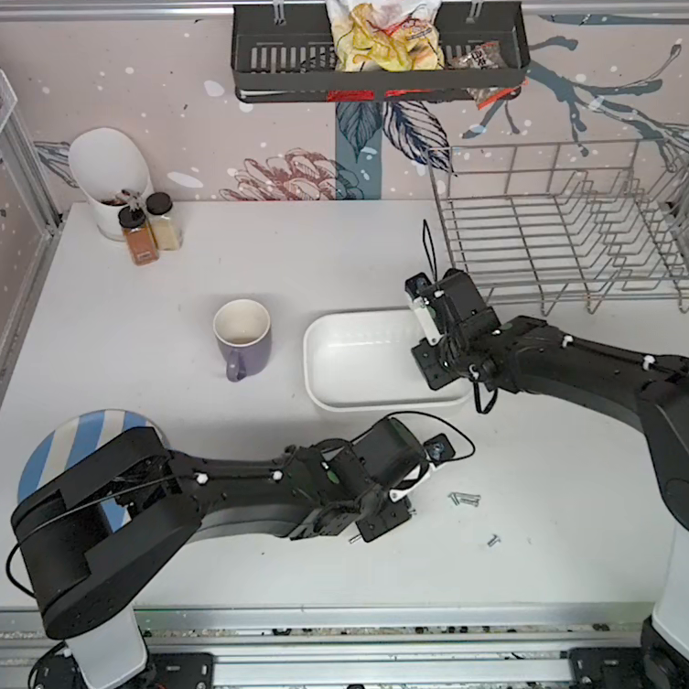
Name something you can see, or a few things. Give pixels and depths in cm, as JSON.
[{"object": "purple mug", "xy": [242, 327], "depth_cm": 98.8}, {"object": "metal dish rack", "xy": [596, 226], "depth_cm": 112.9}, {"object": "white utensil holder", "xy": [113, 169], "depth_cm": 112.9}, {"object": "orange spice bottle", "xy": [144, 247], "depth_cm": 113.0}, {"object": "black wire basket", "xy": [283, 57], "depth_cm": 95.1}, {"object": "yellow spice bottle", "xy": [168, 233], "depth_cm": 114.7}]
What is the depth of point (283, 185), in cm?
124.7
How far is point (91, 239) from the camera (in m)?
1.199
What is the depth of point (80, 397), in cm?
99.7
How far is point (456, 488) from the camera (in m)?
0.903
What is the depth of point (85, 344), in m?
1.062
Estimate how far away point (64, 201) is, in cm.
126.0
